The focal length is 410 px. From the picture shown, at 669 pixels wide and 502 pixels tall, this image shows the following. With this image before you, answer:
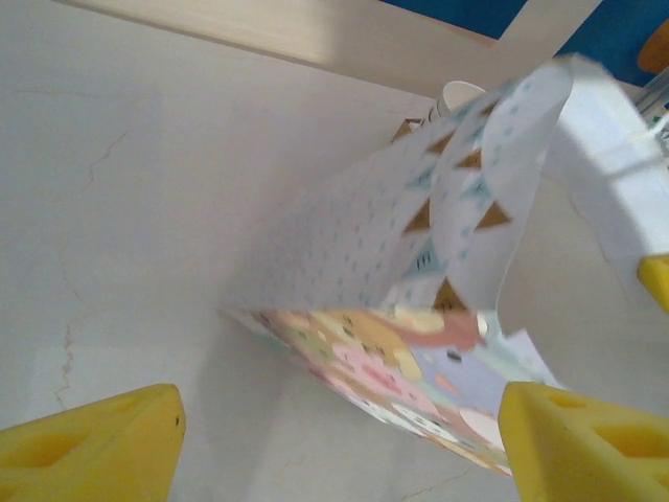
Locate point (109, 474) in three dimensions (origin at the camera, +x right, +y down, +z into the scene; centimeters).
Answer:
(-3.7, 3.7, 6.7)

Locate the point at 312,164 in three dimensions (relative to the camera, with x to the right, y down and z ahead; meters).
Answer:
(-0.032, -0.121, 0.579)

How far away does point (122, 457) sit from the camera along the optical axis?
0.231ft

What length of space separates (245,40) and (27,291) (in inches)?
19.12

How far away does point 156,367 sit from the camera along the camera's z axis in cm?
38.2

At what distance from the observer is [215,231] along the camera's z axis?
47.5cm

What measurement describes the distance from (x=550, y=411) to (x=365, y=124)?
0.634 metres

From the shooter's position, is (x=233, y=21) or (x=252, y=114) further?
(x=233, y=21)

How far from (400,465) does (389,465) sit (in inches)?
0.50

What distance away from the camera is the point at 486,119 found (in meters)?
0.164

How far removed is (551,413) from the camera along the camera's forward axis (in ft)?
0.241

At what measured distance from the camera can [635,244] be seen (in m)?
0.224

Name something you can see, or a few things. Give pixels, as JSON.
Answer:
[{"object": "bag", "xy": [397, 241]}]

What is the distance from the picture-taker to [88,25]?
1.856 feet

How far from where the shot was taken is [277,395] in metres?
0.407

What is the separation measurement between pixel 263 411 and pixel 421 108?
23.02 inches

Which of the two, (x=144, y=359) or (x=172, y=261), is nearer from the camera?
(x=144, y=359)

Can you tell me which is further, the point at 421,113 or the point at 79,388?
the point at 421,113
